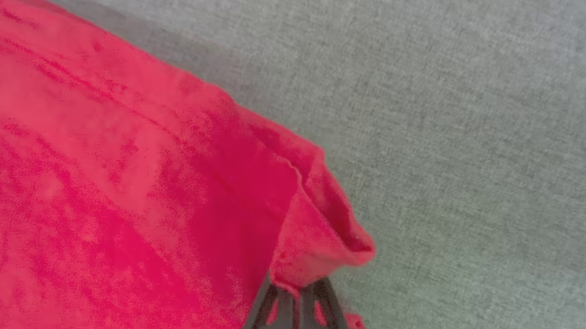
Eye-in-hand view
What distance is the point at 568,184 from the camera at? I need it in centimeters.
I'd estimate 12.2 centimeters.
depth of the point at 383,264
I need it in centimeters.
12.5 centimeters or so.
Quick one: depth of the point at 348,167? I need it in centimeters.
Depth: 13.0 centimeters.
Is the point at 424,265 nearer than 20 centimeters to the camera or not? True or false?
true
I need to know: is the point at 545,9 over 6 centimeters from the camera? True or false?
true
